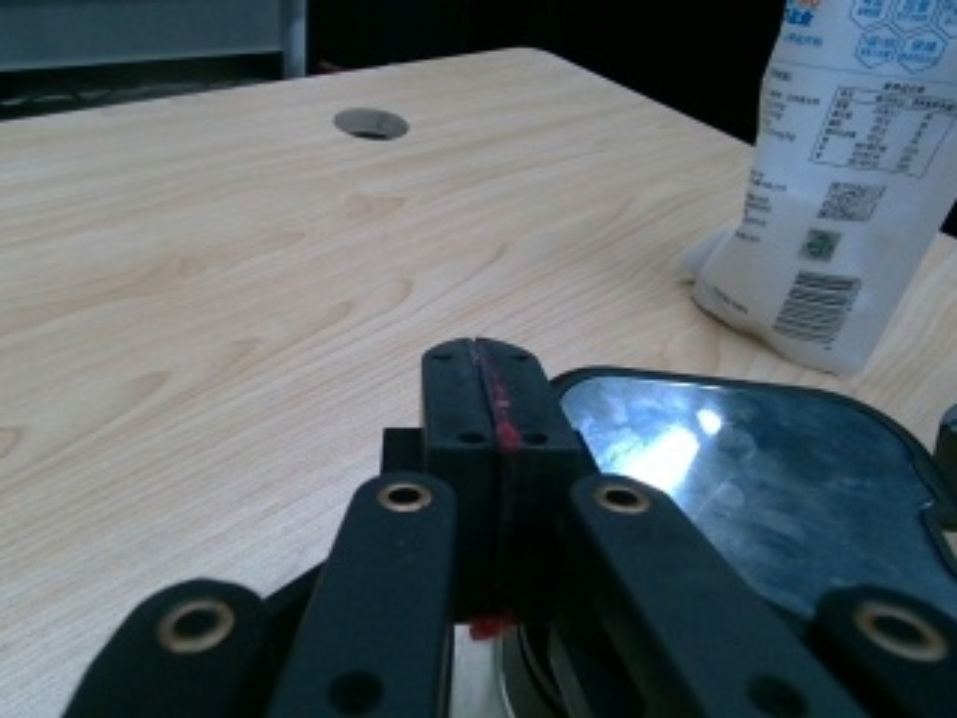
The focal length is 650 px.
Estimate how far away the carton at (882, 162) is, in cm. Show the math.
Real span ≈ 7.8 cm
Endpoints: (762, 98), (954, 201)
Span in pixels = √((954 − 762)² + (201 − 98)²) = 218 px
Depth = focal length × real span ÷ span in pixels = 650 × 7.8 ÷ 218 = 23.3 cm
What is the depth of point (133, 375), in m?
0.24
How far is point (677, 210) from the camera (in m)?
0.39
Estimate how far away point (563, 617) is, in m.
0.08
